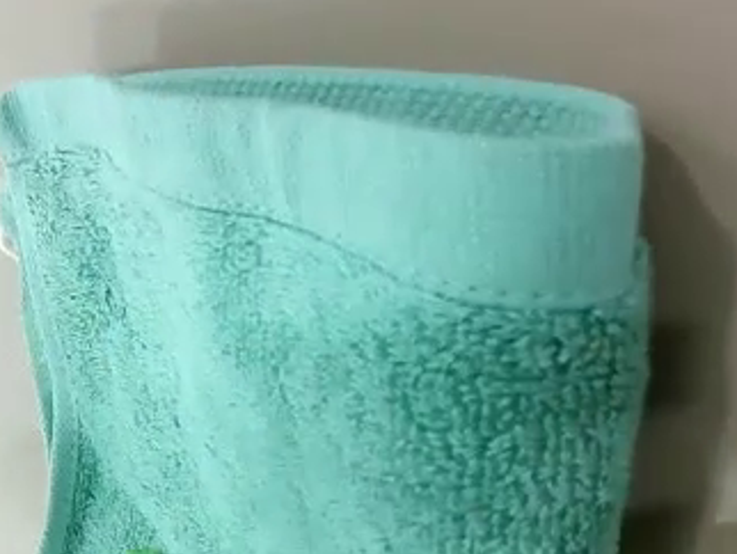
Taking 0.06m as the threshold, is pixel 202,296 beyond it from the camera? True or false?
True
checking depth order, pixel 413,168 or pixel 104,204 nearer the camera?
pixel 413,168
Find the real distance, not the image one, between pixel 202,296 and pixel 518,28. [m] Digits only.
0.067
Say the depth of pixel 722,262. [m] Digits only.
0.109
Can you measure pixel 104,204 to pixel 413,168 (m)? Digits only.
0.093
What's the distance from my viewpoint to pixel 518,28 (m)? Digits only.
0.118
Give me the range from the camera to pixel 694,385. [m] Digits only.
0.117
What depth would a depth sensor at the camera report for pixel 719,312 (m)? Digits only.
0.111
